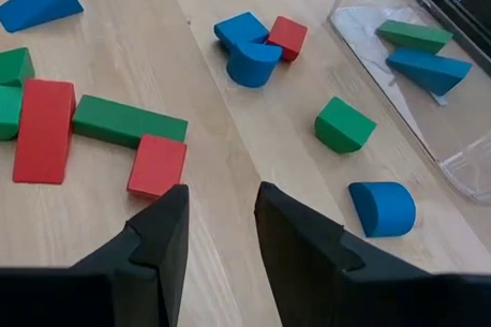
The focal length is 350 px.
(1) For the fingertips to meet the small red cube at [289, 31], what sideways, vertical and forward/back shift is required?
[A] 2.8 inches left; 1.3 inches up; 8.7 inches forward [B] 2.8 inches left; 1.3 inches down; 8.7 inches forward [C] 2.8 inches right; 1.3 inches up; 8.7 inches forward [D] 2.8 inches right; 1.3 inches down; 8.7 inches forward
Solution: C
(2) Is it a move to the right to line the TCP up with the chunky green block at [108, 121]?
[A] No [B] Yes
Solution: A
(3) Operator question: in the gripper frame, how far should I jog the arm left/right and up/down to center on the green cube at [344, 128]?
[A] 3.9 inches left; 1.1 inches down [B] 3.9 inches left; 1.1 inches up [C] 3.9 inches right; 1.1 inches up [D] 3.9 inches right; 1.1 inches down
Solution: D
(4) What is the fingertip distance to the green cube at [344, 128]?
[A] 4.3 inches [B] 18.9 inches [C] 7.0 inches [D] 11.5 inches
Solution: C
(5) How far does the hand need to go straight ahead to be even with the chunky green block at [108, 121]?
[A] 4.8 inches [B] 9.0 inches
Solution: A
